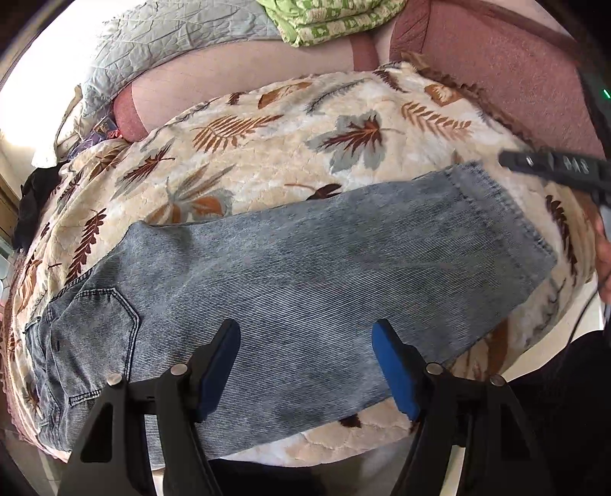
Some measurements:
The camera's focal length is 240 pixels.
Input: Kindly provide the distance between the spot at (394, 272) and the spot at (340, 123). Report lengths in mm.
Output: 268
Input: Kindly provide the distance between the spot at (339, 92) and the spot at (153, 143). Report lengths in mm.
Output: 418
Input: Kindly provide the distance between the spot at (472, 322) and the spot at (454, 358). Report lengths in mm.
Output: 30
